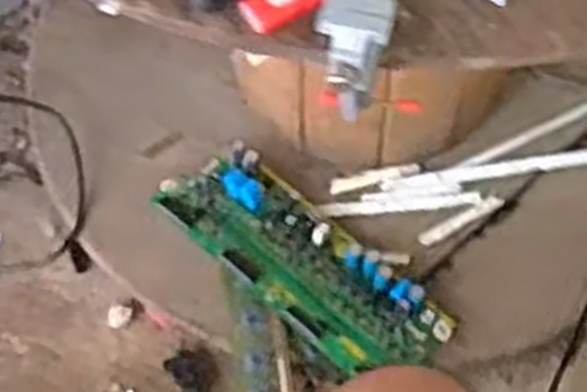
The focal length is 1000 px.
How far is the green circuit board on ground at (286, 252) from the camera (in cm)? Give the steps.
Endpoints: (215, 159), (427, 365)
Real span ≈ 28.7 cm
Span in the image = sqrt((427 - 215)^2 + (365 - 159)^2) = 296 px
Distance = focal length * real span / span in the image = 1000 * 28.7 / 296 = 97.0 cm
